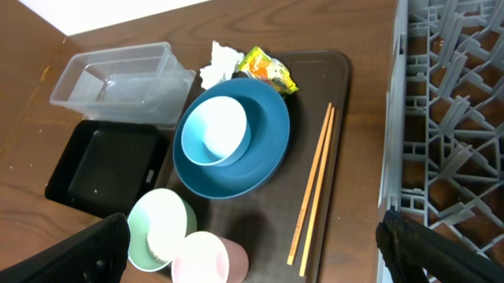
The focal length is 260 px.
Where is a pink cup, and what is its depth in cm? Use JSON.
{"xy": [210, 260], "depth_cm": 29.9}
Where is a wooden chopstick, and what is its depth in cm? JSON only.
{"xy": [294, 244], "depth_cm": 33.4}
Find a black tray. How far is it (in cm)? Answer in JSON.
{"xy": [105, 172], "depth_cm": 54.7}
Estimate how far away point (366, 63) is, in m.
0.395
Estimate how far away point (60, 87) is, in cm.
56.9
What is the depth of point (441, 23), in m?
0.349
